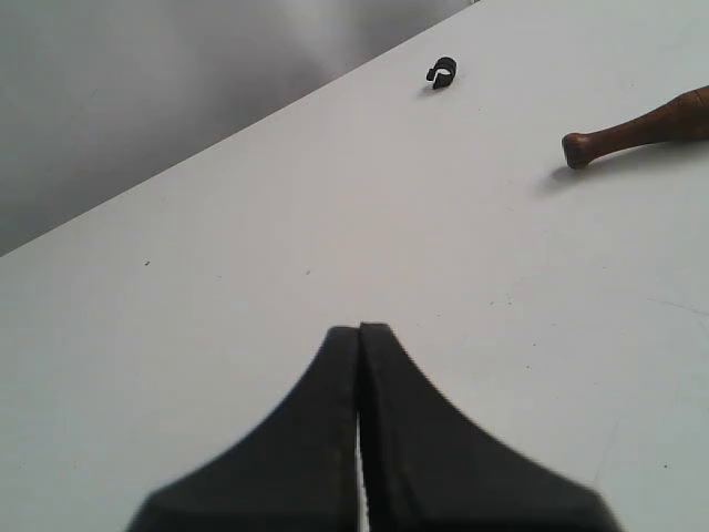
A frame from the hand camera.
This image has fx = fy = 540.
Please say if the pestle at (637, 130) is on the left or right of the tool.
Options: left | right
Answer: right
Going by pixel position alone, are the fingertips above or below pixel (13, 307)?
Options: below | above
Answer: below
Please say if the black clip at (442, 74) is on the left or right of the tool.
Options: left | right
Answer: right
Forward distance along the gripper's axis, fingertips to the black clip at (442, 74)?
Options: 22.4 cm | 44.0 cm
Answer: 44.0 cm
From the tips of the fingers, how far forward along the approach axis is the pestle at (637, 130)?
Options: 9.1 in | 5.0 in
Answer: 9.1 in
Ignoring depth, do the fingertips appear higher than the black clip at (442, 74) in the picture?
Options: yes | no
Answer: no
